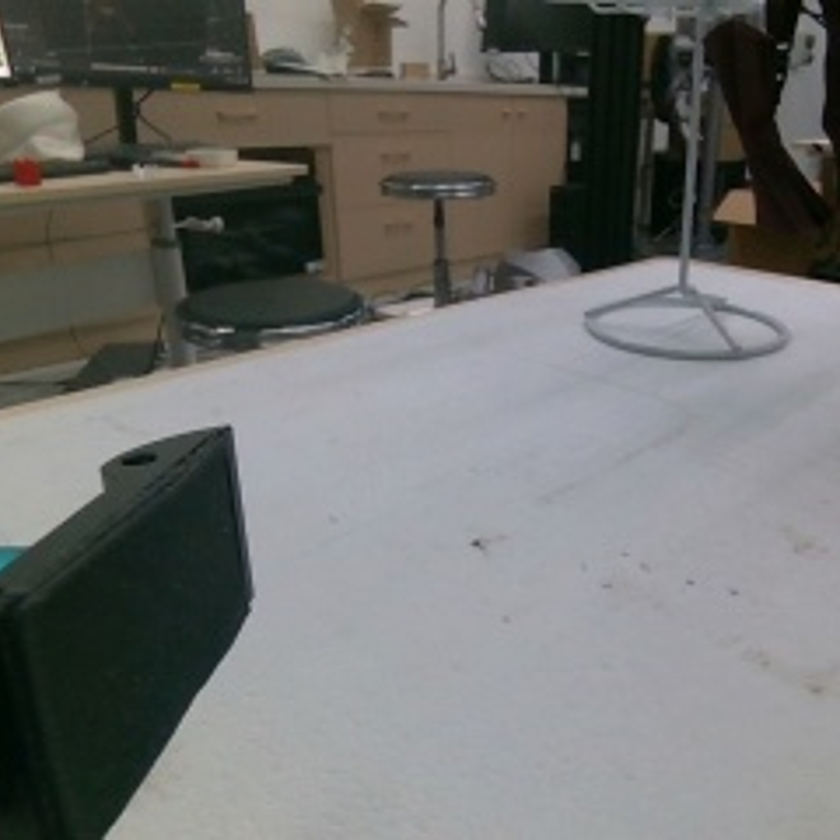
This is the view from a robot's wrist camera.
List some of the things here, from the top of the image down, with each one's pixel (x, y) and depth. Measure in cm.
round black stool: [439, 187]; 193.8 cm
round black stool: [246, 313]; 127.4 cm
white wire stand: [736, 334]; 52.2 cm

